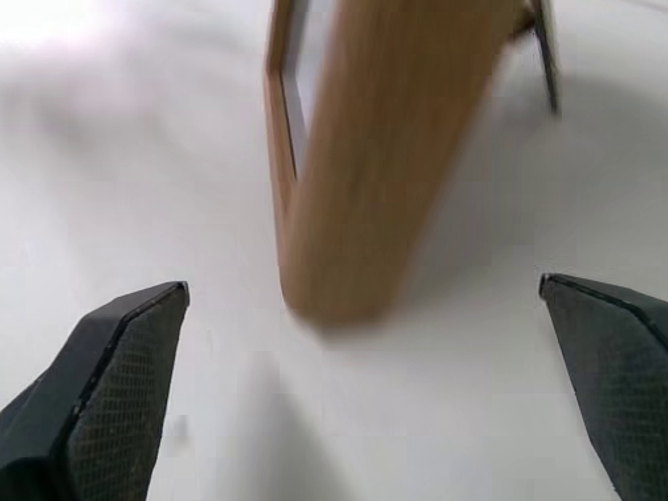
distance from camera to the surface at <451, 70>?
That's 9.3 cm.
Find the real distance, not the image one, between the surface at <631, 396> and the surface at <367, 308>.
7.1 cm or so.
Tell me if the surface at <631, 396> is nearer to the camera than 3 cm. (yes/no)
No
